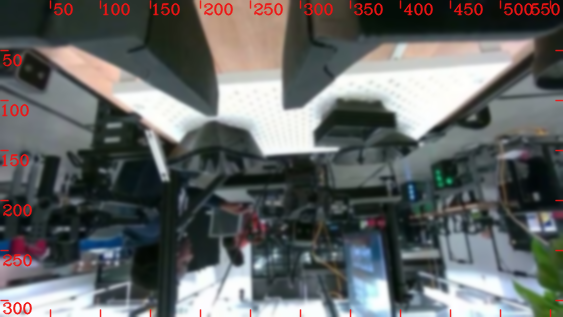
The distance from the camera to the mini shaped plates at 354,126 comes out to 26 cm.
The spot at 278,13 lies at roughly 34 cm from the camera.
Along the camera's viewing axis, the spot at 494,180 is 361 cm out.
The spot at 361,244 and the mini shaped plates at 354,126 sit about 117 cm from each other.
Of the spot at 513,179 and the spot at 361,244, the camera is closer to the spot at 361,244.
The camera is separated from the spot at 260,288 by 406 cm.
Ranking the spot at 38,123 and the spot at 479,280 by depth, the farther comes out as the spot at 479,280.
